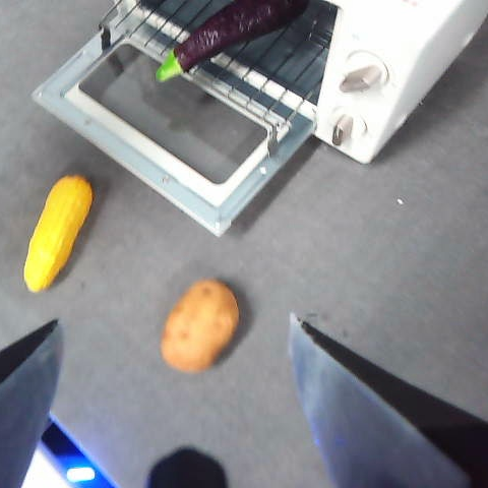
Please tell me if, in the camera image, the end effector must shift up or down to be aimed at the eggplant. Up.
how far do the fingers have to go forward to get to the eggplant About 37.9 cm.
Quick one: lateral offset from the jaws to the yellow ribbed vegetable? 13.0 cm to the left.
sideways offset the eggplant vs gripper 5.3 cm to the right.
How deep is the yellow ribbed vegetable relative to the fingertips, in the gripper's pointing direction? About 34.6 cm.
